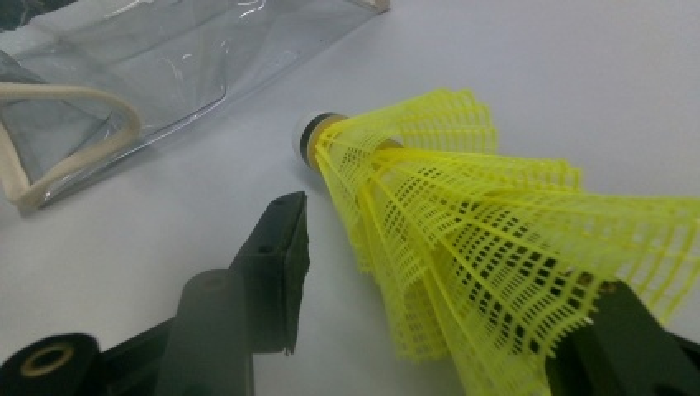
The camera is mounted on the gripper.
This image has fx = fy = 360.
Weighing the shuttlecock at (461,205) against point (113,292) for camera distance, the nearer is the shuttlecock at (461,205).
The camera is separated from point (517,225) by 6.9 centimeters.
The straight-line distance between point (449,292) and the shuttlecock at (461,205) is 1.8 centimeters.
Going straight from point (113,292) to point (517,225) covers 15.1 centimeters.
In the real scene, point (385,248) and point (692,182) are separated by 13.4 centimeters, point to point.
